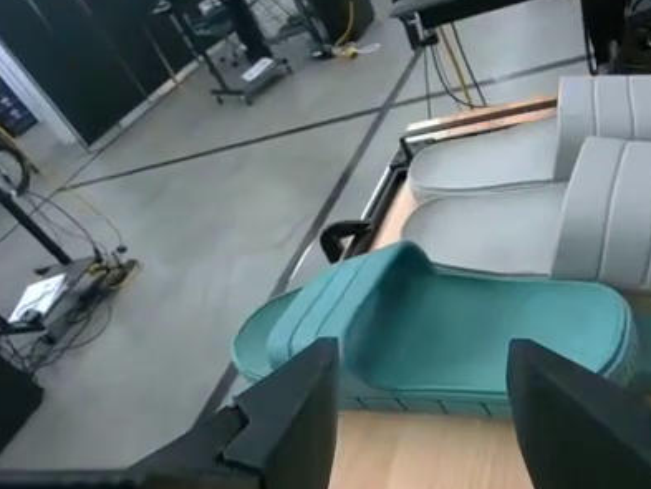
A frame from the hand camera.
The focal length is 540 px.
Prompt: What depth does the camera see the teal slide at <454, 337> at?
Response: It's about 310 mm away.

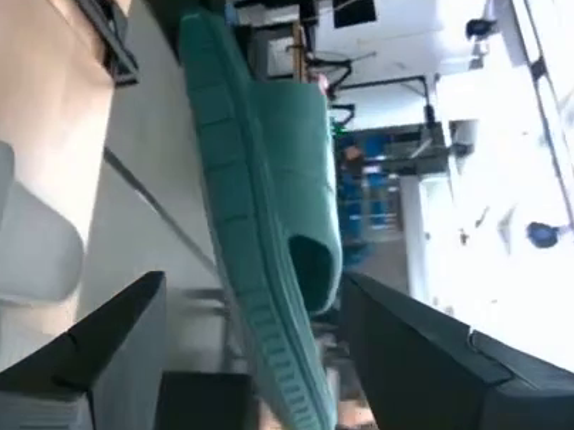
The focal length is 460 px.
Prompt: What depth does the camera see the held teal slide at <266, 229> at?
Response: It's about 170 mm away.

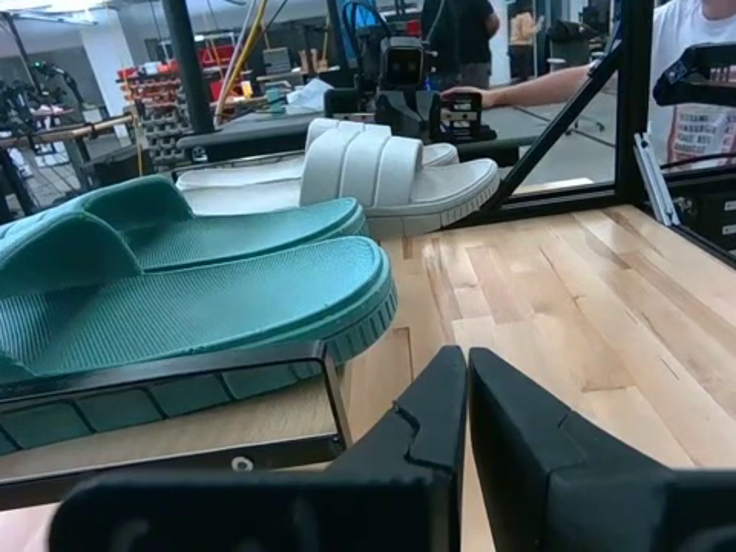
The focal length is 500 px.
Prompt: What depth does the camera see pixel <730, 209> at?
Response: It's about 714 mm away.

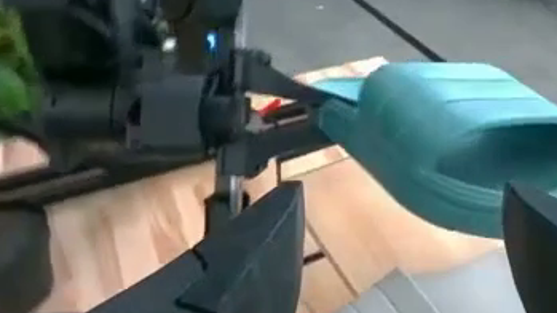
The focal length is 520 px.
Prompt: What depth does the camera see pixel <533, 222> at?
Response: It's about 87 mm away.

